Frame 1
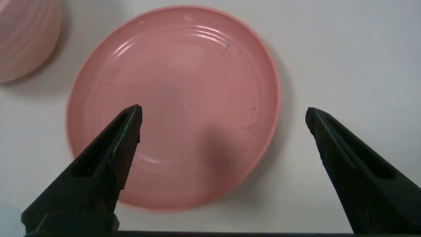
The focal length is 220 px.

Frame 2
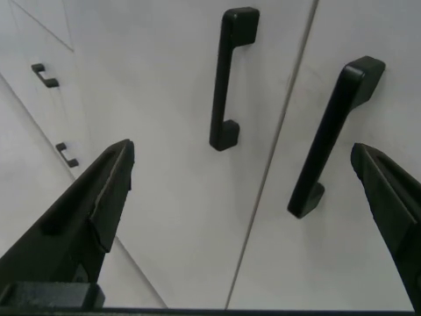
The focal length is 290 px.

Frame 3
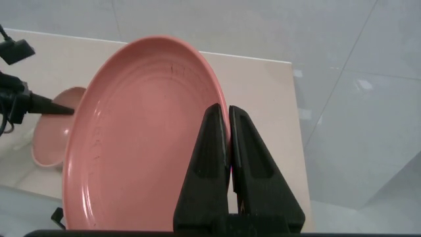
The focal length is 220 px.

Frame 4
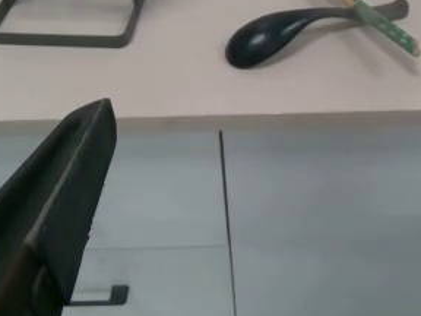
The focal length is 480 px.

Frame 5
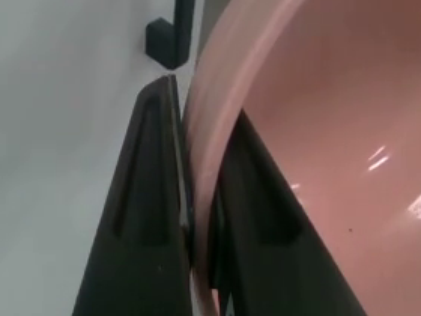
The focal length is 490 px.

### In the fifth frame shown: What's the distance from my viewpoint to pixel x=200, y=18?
about 0.254 m

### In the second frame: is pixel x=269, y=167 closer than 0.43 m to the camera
yes

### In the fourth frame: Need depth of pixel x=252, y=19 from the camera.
about 0.372 m

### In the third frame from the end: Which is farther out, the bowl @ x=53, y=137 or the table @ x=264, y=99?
the table

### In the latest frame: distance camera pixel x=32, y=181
about 0.240 m

